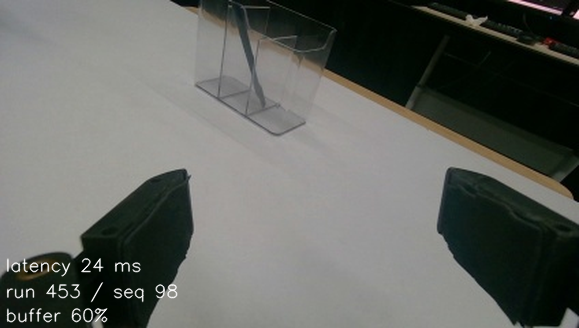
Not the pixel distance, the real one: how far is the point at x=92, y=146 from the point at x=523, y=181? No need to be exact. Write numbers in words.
four hundred fifty-six millimetres

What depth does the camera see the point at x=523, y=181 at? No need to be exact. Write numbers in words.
three hundred fifty-nine millimetres

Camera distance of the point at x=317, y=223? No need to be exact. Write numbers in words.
two hundred eighteen millimetres

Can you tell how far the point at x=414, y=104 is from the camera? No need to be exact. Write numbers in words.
one thousand six hundred forty-four millimetres

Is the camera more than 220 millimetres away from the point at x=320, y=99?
yes

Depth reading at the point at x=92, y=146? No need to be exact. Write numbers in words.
two hundred twenty millimetres

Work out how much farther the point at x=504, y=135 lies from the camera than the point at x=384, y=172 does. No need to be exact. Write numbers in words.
one thousand two hundred twenty-one millimetres

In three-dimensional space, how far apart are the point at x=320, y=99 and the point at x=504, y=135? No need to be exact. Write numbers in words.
one thousand five hundred forty-five millimetres

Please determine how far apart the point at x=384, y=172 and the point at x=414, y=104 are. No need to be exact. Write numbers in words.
one thousand five hundred fourteen millimetres

